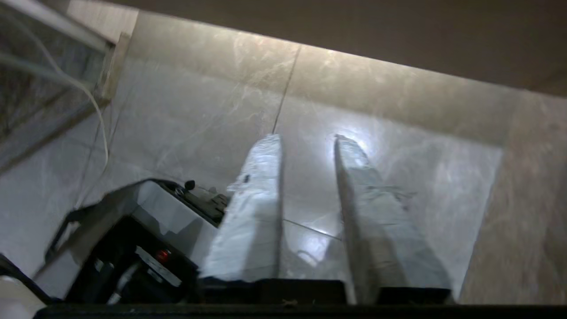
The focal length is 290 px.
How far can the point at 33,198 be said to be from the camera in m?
0.979

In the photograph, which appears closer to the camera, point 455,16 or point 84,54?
point 455,16

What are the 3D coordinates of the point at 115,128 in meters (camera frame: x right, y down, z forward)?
(-0.554, -0.110, 0.925)

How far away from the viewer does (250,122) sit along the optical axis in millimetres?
828

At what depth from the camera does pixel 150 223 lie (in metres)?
0.603

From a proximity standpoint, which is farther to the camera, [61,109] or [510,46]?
[61,109]

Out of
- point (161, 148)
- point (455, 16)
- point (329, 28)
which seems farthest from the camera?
point (161, 148)

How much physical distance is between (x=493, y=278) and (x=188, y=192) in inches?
26.16

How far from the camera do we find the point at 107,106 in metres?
0.933

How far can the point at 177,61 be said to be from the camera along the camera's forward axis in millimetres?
897

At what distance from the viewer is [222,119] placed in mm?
849

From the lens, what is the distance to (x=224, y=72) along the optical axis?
0.858 meters

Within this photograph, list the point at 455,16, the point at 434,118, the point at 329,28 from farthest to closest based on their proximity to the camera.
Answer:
the point at 434,118 > the point at 329,28 > the point at 455,16

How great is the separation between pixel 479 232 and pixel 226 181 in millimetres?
663

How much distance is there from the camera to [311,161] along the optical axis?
0.781 meters

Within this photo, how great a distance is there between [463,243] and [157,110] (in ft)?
3.066

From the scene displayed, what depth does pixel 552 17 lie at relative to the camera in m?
0.318

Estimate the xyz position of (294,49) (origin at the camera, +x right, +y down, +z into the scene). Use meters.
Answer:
(0.028, -0.320, 0.814)

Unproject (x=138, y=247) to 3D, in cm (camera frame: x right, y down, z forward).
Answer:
(-31.3, 18.3, 60.8)

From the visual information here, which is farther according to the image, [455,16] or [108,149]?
[108,149]

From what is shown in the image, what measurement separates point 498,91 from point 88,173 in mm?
1221

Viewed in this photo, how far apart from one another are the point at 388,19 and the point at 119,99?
2.835ft

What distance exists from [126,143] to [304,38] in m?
0.674
